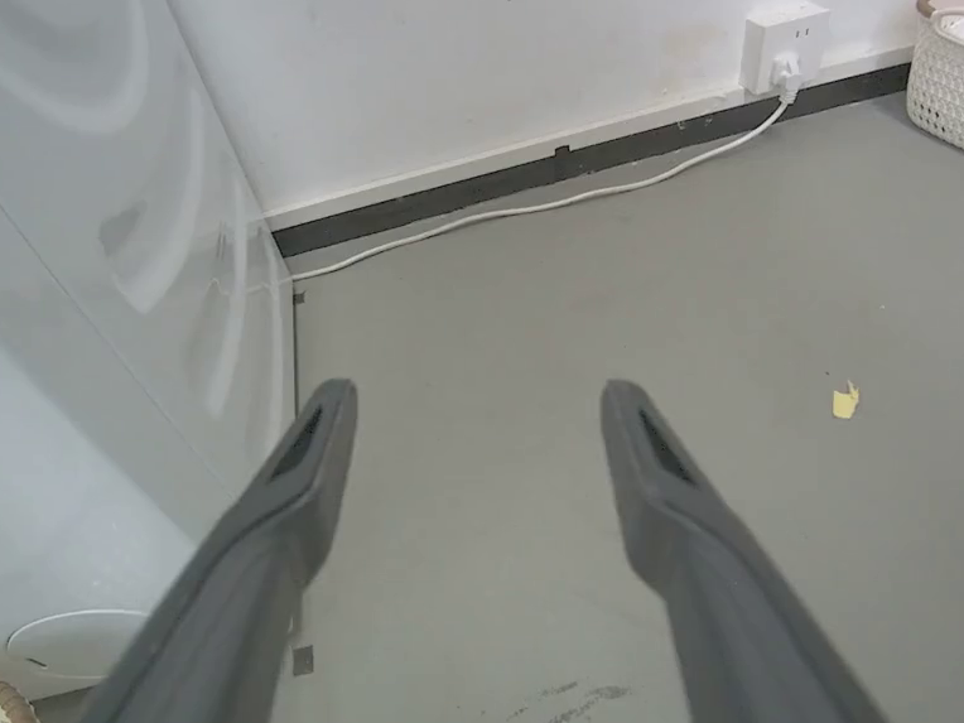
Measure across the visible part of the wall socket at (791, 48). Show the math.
True size ≈ 10.3 cm
Edge pixels: (743, 48), (823, 48)
Size in the image = 823 - 743 = 80 px
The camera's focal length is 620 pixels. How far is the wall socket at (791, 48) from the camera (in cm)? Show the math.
Distance = focal length * true size / size in the image = 620 * 10.3 / 80 = 79.8 cm
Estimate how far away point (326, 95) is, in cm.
72.3
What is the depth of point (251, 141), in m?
0.743
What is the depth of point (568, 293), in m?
0.711
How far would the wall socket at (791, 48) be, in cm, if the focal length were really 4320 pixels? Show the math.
Distance = focal length * true size / size in the image = 4320 * 10.3 / 80 = 556.2 cm
